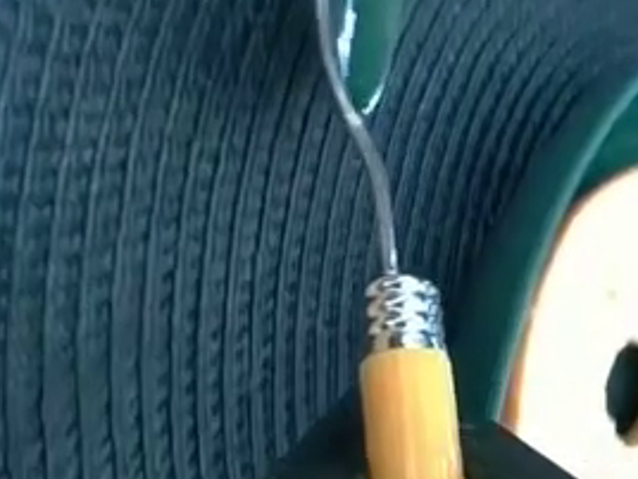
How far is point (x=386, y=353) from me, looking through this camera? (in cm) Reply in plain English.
Around 8.3 cm.
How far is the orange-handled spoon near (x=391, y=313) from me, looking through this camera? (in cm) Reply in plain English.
Around 8.7 cm.
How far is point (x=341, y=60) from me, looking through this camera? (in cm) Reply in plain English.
Around 13.1 cm.
